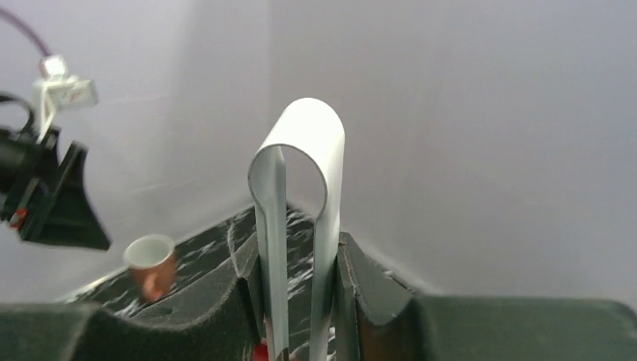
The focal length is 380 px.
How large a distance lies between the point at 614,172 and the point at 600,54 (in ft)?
0.519

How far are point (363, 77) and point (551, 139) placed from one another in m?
0.347

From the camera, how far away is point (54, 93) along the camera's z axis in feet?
1.187

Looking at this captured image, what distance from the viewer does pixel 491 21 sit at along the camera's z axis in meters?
0.560

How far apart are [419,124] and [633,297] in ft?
1.372

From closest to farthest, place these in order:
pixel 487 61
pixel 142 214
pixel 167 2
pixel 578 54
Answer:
1. pixel 578 54
2. pixel 487 61
3. pixel 167 2
4. pixel 142 214

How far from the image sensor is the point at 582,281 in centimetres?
58.3

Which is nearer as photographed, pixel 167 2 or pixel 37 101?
pixel 37 101

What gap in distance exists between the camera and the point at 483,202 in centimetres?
66.2

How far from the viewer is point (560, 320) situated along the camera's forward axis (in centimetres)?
3.2

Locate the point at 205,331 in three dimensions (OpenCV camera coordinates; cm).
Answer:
(-1.7, 2.2, 5.5)

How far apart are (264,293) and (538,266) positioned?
650 millimetres

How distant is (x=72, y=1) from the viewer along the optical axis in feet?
1.875

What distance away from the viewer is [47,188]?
0.348 m

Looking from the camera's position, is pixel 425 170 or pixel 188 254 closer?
pixel 425 170

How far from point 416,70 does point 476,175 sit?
0.684ft

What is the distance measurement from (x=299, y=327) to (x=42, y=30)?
2.051 feet

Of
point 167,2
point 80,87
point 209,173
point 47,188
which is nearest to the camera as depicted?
point 47,188

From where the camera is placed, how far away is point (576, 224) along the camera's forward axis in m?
0.566

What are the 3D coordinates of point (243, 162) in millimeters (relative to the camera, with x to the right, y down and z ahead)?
(-191, -45, 974)

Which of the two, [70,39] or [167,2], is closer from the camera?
[70,39]

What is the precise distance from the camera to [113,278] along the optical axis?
0.756m

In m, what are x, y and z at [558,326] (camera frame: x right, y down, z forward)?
(0.020, 0.012, 0.032)
